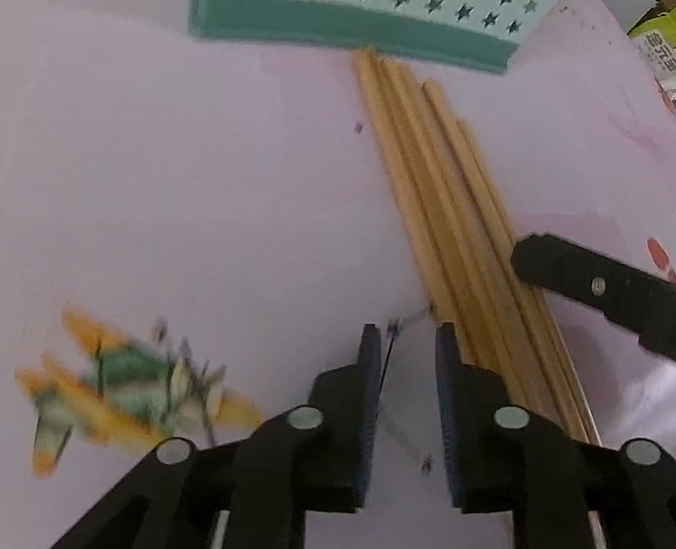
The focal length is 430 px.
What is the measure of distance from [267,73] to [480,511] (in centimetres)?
17.0

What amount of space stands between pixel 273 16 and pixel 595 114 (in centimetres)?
23.3

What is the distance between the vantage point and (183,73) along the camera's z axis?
0.151 m

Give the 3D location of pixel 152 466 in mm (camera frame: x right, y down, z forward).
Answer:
(-37, 37, 72)

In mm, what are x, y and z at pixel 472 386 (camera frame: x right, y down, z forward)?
(29, 26, 92)

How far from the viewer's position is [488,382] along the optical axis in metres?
0.093

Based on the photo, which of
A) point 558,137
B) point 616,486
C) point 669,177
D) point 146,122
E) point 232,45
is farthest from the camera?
point 669,177

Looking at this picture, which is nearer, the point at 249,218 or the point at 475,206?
the point at 249,218

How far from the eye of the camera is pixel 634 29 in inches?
36.94

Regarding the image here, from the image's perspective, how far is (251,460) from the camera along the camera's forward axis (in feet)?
0.242

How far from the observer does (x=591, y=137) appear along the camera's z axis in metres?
0.237

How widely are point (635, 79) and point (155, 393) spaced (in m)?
0.470

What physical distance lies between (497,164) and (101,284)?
0.569ft

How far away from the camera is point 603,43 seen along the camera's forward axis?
1.092 feet

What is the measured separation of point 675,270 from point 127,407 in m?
0.294

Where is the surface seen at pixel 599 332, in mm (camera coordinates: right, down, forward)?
(117, 29, 169)

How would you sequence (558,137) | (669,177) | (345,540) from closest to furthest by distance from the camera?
(345,540)
(558,137)
(669,177)

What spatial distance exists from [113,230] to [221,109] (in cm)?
6.2

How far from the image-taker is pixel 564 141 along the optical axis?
0.724 ft

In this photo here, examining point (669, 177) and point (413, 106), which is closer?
point (413, 106)

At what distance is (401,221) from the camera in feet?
0.518

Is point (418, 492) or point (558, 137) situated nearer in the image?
point (418, 492)

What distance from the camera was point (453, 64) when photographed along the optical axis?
21.0cm
